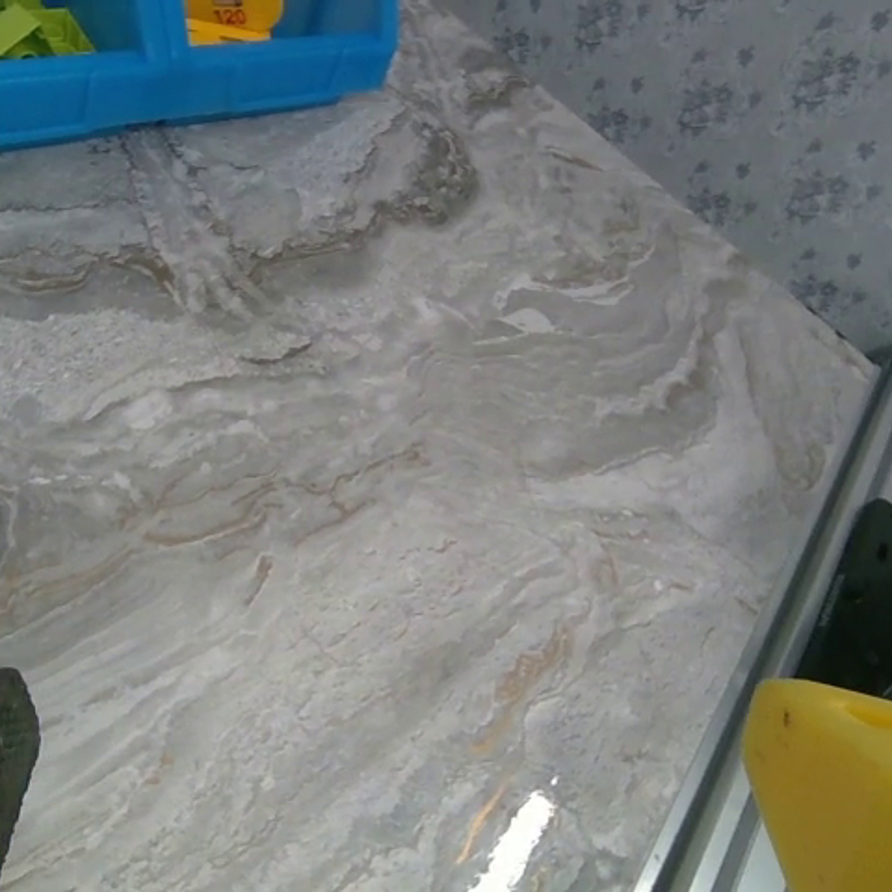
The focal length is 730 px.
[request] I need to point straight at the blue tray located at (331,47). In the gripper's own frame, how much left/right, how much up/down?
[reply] Left 2.9 centimetres, up 10.0 centimetres
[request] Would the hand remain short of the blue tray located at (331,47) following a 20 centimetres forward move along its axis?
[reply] Yes
